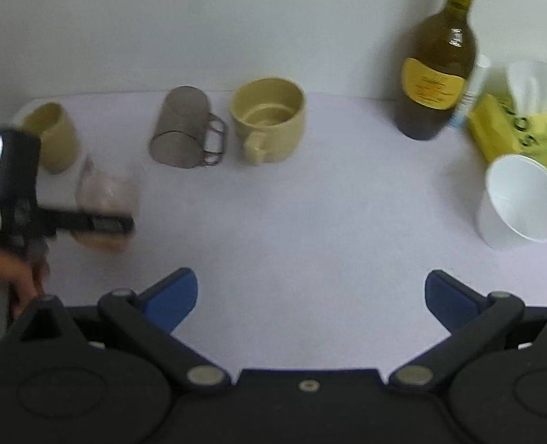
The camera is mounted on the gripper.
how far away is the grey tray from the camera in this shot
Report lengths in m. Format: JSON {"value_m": null}
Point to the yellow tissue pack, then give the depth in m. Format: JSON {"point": [525, 132], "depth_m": 0.325}
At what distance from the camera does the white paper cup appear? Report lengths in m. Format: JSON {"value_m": 0.343}
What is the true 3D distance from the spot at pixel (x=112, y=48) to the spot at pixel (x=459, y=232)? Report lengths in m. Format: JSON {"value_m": 0.529}
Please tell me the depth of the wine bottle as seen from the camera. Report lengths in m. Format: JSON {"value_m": 0.313}
